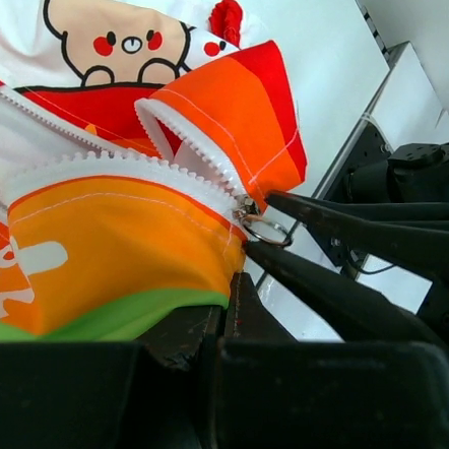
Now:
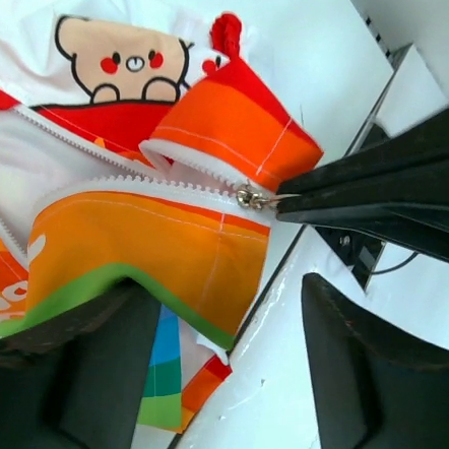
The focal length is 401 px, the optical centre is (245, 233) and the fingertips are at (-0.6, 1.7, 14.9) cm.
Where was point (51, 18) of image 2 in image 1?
out of view
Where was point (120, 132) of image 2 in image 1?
[113, 119]
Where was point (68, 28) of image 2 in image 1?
[58, 3]
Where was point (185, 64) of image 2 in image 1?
[185, 46]
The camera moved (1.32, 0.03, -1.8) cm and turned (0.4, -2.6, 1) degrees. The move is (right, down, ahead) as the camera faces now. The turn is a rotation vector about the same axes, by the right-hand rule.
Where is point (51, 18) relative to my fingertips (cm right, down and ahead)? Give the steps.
In image 1: out of view, so can't triangulate
Depth by eye: about 27.2 cm
Right of the camera: about -13.4 cm
Down from the camera: about -14.8 cm
From the fingertips = (right, down, depth) - fingertips = (-13.4, -14.8, 27.2) - (-0.6, 1.7, 14.9) = (-12.8, -16.5, 12.3) cm
Between the fingers? no
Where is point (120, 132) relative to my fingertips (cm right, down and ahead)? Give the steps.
In image 1: (113, 119)
Lens distortion: small
Corrected for the turn = (113, 119) rotated by (-0.4, 2.6, -1) degrees = (131, 126)
Parallax in x = 131 - 120 = 11 px
Pixels from centre = 131 - 245 = -114 px
Depth = (focal length * move right - pixels from centre * move ahead) / parallax = (401 * 1.32 - (-114) * (-1.8)) / 11 = (529.32 - 205.2) / 11 = 324.12 / 11 = 29.5 cm
Right of the camera = (x - centre x) * depth / focal length = (120 - 245) * 29.5 / 401 = -9.2 cm
Down from the camera = (y - centre y) * depth / focal length = (132 - 233) * 29.5 / 401 = -7.4 cm
From the fingertips = (right, down, depth) - fingertips = (-9.2, -7.4, 29.5) - (-0.6, 1.7, 14.9) = (-8.6, -9.1, 14.6) cm
Between the fingers? no
